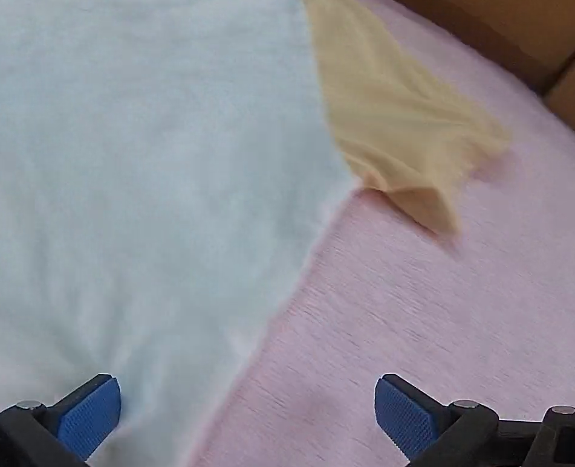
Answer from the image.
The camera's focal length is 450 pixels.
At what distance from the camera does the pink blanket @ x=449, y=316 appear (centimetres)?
20.3 cm
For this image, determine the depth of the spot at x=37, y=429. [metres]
0.069 m
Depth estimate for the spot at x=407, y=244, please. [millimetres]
217 mm
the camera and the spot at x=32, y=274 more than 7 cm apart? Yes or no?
yes
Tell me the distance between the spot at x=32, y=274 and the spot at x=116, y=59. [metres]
0.134 m
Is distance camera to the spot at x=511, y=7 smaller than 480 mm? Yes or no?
yes
